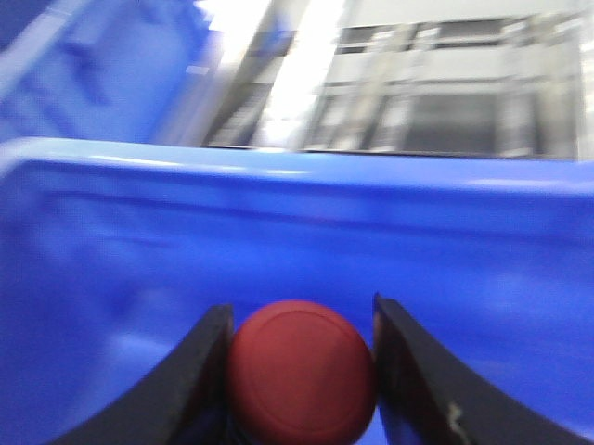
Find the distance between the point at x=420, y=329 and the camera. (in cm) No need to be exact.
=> 10
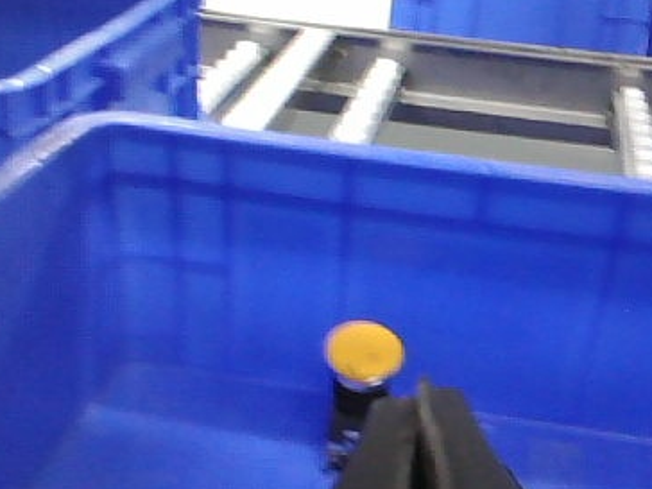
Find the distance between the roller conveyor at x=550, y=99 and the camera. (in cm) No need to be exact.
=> 101
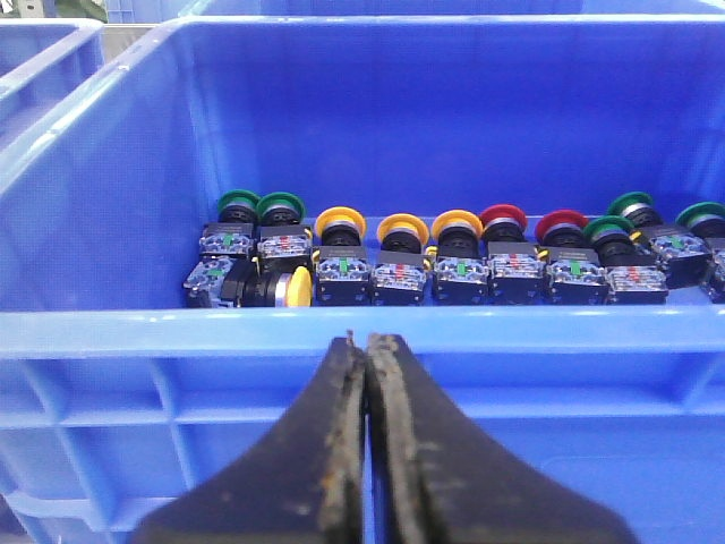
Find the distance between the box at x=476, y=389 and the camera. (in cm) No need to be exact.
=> 15
